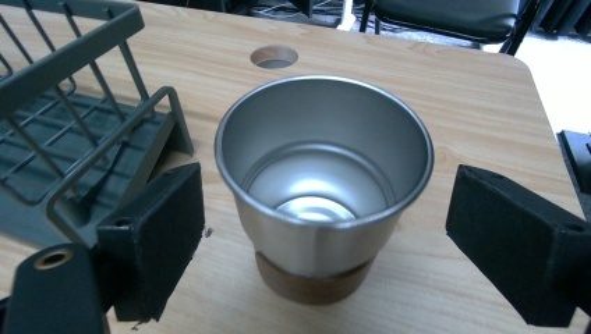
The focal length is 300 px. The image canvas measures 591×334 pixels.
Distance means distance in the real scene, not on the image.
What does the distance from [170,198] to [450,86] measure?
281 mm

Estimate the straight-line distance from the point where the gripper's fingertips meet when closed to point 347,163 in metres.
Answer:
0.05

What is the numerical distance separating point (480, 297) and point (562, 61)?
190.3cm

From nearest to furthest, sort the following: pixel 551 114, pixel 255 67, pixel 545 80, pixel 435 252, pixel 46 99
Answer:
pixel 435 252, pixel 46 99, pixel 255 67, pixel 551 114, pixel 545 80

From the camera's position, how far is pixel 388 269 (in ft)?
0.53

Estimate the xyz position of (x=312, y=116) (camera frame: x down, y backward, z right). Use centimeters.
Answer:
(-2.5, -15.0, 0.9)

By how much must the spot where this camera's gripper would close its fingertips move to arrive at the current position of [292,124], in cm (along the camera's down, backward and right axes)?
(-2.7, -3.8, -1.0)

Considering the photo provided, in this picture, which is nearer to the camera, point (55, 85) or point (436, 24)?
point (55, 85)

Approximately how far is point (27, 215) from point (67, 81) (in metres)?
0.17

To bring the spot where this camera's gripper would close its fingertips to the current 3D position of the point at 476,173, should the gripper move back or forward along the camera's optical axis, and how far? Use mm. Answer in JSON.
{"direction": "back", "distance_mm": 33}

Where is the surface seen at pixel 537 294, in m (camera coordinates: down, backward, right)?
(0.027, -0.063, 0.051)

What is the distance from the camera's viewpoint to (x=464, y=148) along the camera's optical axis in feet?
0.73

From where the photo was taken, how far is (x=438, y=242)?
172 mm

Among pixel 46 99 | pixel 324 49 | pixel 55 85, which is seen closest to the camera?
pixel 55 85

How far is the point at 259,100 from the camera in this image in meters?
0.13

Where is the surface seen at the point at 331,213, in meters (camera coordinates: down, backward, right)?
(0.027, -0.175, 0.021)

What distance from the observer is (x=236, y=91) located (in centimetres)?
27.3

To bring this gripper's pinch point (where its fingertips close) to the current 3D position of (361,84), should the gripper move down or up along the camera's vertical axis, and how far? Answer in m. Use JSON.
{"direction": "up", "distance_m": 0.043}

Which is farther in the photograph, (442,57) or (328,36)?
(328,36)

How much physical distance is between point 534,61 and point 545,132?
166.7 centimetres

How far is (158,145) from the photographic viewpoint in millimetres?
181

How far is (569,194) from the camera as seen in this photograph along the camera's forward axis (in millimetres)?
196

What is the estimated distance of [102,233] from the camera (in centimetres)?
5.9

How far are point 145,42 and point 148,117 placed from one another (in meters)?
0.20

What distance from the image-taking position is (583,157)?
102.5cm

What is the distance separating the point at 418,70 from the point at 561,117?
1.31 m

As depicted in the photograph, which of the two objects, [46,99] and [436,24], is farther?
[436,24]
